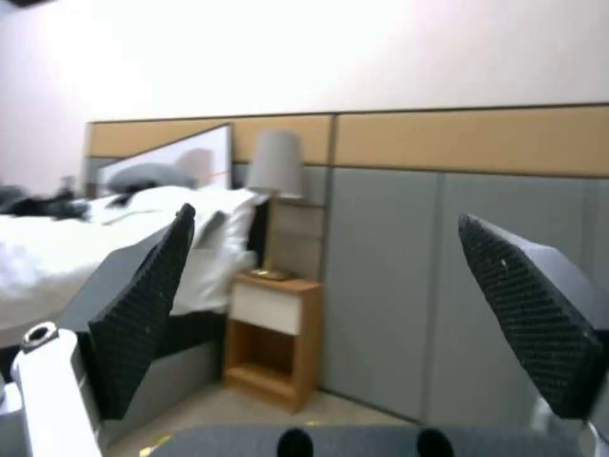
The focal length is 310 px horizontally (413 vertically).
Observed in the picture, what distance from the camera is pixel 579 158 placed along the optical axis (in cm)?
122.3

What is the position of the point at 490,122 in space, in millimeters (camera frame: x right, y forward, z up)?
(822, 1361, 362)

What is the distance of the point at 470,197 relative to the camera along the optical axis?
1.38 m

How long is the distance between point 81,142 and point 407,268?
2678mm

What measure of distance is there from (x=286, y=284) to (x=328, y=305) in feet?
0.96

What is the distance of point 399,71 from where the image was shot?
1.59m

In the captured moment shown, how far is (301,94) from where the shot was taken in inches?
71.05

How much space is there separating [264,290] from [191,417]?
50.3 cm

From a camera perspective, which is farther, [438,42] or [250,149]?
[250,149]

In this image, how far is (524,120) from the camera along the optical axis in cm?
130.8

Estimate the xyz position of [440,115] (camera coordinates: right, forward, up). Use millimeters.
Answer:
(637, 1451, 409)

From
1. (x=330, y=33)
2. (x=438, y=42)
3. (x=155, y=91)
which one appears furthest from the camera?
(x=155, y=91)

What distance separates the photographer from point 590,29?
1283 millimetres

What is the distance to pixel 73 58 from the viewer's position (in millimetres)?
2650

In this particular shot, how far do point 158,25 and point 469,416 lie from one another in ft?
8.82

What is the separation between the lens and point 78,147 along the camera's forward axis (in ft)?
8.45

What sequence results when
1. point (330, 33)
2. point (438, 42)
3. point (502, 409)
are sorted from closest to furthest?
point (502, 409) < point (438, 42) < point (330, 33)

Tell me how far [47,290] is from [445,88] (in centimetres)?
164.9

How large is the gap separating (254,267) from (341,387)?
2.206ft

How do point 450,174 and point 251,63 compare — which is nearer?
point 450,174

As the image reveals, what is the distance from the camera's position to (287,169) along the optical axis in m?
1.57

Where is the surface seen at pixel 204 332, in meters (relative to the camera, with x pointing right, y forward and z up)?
(-0.477, 1.476, -0.361)

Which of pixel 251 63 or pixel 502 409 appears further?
pixel 251 63
